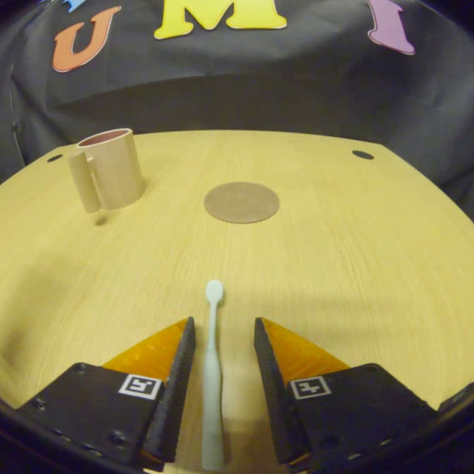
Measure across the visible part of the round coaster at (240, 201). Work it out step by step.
Real span ~ 9.6 cm
Edges: (204, 202), (278, 202)
Span in pixels = 278 - 204 = 74 px
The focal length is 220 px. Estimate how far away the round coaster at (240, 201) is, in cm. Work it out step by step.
Depth = focal length * real span / span in pixels = 220 * 9.6 / 74 = 28.5 cm
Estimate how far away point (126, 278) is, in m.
0.19
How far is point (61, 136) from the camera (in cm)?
63.5
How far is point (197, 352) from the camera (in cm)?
13.7
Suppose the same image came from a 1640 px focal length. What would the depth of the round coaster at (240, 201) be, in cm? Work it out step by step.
Depth = focal length * real span / span in pixels = 1640 * 9.6 / 74 = 212.8 cm
